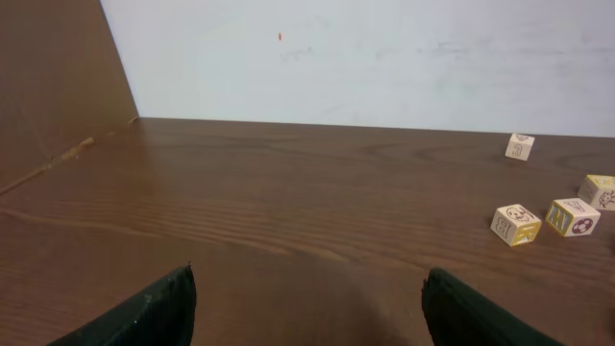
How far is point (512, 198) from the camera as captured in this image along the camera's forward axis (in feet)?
1.300

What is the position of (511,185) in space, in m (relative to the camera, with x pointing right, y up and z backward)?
(0.274, -0.015, -0.421)

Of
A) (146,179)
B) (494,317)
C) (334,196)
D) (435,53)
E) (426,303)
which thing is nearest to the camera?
(494,317)

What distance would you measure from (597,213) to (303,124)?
0.467 metres

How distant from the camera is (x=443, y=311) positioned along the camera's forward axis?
0.083m

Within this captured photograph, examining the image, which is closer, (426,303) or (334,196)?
(426,303)

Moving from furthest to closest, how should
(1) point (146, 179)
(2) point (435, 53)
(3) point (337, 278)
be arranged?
(2) point (435, 53) → (1) point (146, 179) → (3) point (337, 278)

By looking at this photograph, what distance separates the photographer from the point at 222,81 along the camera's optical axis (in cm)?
62.5

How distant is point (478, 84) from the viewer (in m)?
0.526

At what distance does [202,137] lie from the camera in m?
0.603

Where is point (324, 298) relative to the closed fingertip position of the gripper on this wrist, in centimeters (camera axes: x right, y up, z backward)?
(1.4, -8.0, -18.9)

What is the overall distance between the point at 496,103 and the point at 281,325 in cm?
50.7

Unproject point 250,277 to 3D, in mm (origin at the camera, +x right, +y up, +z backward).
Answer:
(-59, -103, -309)

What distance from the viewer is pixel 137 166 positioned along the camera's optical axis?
517 mm

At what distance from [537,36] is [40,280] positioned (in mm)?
720

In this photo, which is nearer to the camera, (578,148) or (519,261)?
(519,261)

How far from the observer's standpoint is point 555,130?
1.765 feet

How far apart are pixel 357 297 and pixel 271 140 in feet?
1.177

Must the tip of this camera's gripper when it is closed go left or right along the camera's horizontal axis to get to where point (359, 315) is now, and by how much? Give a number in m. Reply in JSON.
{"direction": "right", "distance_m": 0.044}

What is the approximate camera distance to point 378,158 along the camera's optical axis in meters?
0.504

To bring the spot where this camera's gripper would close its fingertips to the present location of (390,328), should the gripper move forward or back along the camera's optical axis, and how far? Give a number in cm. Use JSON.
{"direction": "forward", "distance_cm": 16.2}

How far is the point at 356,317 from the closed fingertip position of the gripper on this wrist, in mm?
198

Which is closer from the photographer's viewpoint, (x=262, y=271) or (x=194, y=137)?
(x=262, y=271)

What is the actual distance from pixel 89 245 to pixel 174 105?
0.400 meters

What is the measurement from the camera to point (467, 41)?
1.631 feet

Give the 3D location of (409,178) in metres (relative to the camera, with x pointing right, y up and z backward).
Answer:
(0.143, -0.006, -0.447)

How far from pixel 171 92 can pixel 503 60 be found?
0.630m
